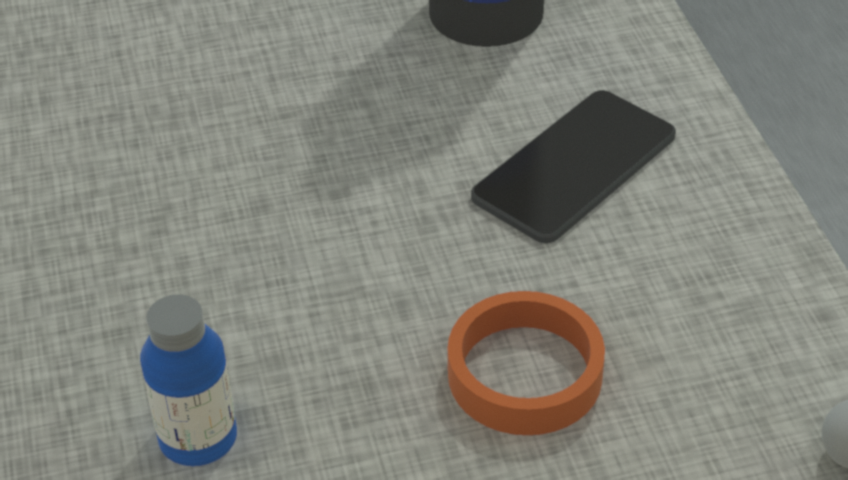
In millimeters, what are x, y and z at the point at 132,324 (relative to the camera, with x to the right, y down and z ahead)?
(-182, 53, 978)

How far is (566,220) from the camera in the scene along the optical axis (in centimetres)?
102.5

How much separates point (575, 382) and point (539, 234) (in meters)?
0.140

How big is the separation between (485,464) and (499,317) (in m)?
0.103

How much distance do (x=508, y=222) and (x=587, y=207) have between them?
5.3 centimetres

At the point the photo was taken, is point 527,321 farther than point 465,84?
No

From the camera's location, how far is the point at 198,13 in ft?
3.959

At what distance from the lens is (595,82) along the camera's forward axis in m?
1.138

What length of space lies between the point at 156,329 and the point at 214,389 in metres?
0.052

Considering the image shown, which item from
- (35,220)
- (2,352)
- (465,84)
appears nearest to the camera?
(2,352)

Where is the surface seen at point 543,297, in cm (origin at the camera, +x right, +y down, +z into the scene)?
(7.3, 3.5, 95.5)

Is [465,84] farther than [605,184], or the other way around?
[465,84]

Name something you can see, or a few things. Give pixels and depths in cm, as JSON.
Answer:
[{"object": "phone", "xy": [572, 166], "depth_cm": 106.2}]

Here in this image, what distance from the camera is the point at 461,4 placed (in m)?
1.149

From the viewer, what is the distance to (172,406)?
0.862 m

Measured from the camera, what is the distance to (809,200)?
2092 mm

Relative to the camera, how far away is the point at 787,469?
0.890 meters

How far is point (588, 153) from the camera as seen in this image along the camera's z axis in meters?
1.071
